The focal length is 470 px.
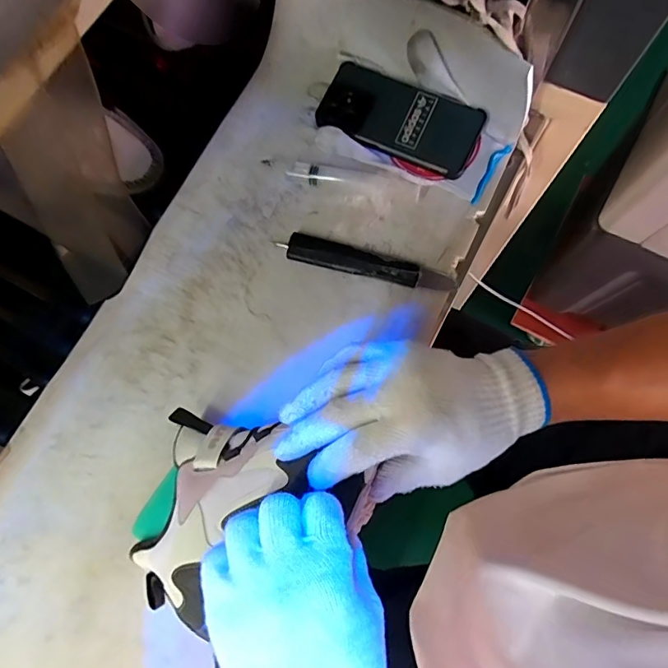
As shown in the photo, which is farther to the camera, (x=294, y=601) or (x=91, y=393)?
(x=91, y=393)

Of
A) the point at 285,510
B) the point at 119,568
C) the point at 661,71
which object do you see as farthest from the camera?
the point at 661,71

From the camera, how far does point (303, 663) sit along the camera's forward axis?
0.817ft

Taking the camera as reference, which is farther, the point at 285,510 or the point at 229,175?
the point at 229,175

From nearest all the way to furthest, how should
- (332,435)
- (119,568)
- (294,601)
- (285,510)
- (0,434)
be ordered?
(294,601) → (285,510) → (332,435) → (119,568) → (0,434)

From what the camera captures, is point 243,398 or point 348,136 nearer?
point 243,398

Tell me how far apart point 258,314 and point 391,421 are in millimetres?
211

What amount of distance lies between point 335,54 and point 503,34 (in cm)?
19.0

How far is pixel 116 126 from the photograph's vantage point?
20.32 inches

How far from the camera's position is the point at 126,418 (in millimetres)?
440

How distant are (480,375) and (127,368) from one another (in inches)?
12.68

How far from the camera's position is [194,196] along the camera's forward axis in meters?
0.496

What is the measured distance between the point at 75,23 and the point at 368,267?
28.8 cm

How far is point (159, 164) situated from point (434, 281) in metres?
0.341

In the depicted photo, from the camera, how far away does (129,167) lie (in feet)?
1.769

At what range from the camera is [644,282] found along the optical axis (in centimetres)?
83.3

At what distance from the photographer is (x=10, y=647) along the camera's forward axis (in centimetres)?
39.4

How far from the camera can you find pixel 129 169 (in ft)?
1.770

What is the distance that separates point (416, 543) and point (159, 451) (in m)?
0.375

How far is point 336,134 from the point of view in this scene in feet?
1.620

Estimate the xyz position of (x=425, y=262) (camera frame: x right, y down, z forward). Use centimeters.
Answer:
(9.1, -7.2, 47.3)

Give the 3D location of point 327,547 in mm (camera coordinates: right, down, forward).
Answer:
(-4, 122, 271)

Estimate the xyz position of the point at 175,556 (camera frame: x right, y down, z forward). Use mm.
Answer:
(-115, 161, 344)
